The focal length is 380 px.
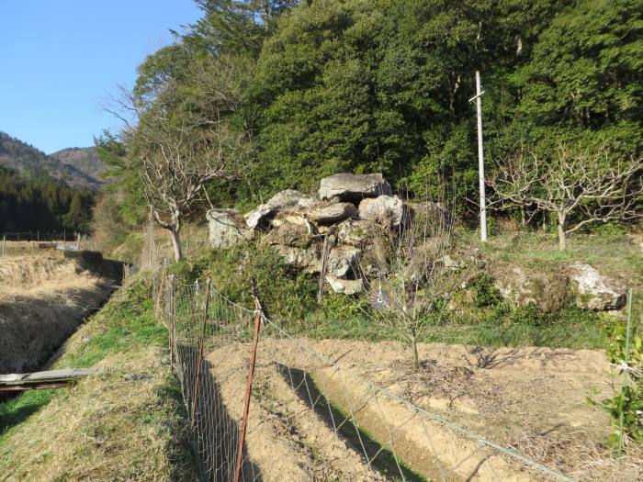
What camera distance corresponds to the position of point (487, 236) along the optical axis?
11953mm

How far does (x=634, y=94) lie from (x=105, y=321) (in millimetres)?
17016

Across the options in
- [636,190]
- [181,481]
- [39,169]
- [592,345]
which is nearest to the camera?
[181,481]

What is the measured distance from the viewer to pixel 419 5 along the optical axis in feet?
44.9

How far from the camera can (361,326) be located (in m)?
8.15

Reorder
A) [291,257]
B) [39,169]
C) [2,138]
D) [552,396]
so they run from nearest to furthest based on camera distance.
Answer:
[552,396] → [291,257] → [39,169] → [2,138]

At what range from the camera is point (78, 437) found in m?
3.61

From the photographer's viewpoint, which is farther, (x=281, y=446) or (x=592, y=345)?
(x=592, y=345)

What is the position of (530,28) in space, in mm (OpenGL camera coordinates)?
(7647, 7799, -13875)

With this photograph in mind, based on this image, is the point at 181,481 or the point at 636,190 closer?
the point at 181,481

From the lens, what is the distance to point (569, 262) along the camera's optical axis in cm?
874

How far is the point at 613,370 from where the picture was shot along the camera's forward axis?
139 inches

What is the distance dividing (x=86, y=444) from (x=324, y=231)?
23.1ft

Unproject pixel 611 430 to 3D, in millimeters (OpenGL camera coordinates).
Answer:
(3111, -2031, -4070)

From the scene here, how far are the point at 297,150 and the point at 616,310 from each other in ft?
33.6

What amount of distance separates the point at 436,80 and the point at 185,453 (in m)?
13.7

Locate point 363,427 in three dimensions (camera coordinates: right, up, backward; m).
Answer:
(0.52, -2.33, -4.75)

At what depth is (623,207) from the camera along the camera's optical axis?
12344mm

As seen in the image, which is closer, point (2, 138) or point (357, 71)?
point (357, 71)

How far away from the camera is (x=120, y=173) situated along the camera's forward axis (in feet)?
65.6

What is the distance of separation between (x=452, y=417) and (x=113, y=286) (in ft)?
41.8

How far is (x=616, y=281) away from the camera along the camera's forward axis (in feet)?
27.1

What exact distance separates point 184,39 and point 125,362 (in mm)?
18329
